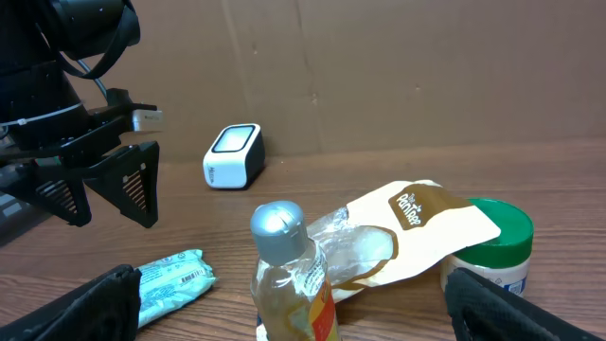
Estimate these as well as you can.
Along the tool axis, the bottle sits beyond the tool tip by 2.4 inches.
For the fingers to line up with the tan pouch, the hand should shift 4.0 inches right.
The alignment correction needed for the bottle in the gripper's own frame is 0.2 inches left and 2.5 inches down.
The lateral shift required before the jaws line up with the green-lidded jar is 5.8 inches right.
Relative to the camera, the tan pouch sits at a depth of 11.3 inches.
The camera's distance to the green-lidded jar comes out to 9.0 inches.
